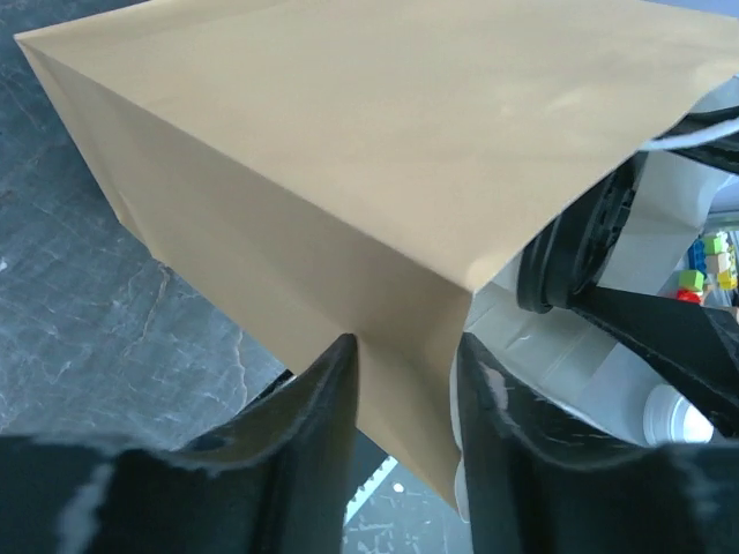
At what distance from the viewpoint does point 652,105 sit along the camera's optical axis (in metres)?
0.143

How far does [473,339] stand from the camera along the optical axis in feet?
0.416

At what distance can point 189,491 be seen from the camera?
4.5 centimetres

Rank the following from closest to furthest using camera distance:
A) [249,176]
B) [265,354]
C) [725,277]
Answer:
[249,176] → [265,354] → [725,277]

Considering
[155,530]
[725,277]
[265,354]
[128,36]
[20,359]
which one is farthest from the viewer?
[725,277]

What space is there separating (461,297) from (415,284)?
0.013 meters

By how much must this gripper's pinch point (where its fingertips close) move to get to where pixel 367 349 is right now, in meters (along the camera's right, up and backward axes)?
(-0.011, -0.002, 0.004)

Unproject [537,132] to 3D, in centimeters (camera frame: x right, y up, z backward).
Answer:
(4.7, 4.0, -13.6)

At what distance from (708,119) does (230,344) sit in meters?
0.307

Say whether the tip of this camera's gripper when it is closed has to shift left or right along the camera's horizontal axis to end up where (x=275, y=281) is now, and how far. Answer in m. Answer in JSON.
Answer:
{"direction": "left", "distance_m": 0.042}

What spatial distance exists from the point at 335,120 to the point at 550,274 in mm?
98

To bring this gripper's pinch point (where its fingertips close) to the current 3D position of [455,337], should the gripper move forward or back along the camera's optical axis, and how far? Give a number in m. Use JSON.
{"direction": "back", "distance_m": 0.040}

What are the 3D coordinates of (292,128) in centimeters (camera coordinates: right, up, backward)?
(-2.2, 4.3, -14.6)

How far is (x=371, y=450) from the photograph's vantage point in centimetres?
41.9

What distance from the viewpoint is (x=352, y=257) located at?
124 millimetres

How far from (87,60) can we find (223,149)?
95 millimetres

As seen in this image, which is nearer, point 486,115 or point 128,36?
point 486,115

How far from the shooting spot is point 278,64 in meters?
0.174

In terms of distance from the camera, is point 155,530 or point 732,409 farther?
point 732,409

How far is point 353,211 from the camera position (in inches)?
4.70

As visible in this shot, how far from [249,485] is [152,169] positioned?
0.168m

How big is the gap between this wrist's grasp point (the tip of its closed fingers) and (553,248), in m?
0.073

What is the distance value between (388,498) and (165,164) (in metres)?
0.348

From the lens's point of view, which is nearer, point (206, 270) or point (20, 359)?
point (206, 270)

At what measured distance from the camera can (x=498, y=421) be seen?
0.079m

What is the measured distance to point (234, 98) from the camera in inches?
6.30

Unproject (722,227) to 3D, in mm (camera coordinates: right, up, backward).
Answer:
(564, 79, -748)
